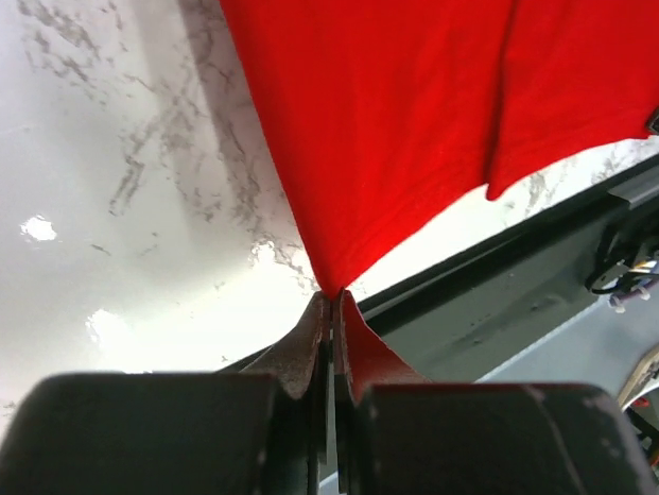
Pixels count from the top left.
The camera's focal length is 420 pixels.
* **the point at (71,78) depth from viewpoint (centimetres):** 11
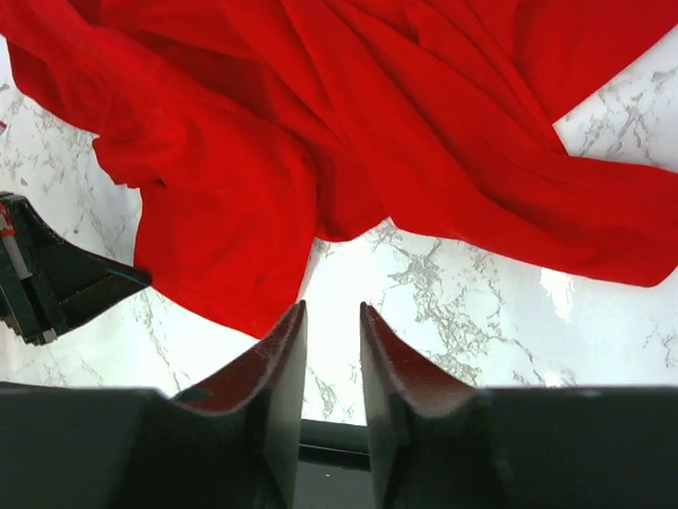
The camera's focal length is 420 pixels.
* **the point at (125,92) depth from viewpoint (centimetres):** 32
